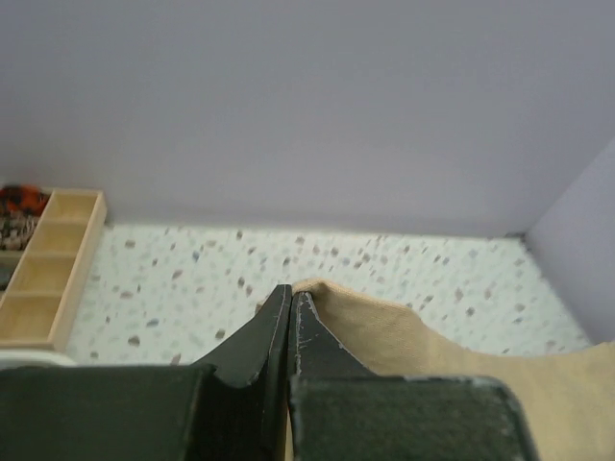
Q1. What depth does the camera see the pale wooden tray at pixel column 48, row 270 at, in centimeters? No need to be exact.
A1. 59 centimeters

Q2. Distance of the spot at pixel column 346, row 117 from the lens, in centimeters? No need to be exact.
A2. 67 centimeters

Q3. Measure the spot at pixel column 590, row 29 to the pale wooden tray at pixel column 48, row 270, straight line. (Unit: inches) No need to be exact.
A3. 38 inches

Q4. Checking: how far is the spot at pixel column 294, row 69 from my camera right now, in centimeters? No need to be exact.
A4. 60 centimeters

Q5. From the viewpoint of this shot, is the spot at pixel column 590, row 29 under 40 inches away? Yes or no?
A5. Yes

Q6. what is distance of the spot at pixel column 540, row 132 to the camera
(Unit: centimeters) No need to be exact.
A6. 77 centimeters

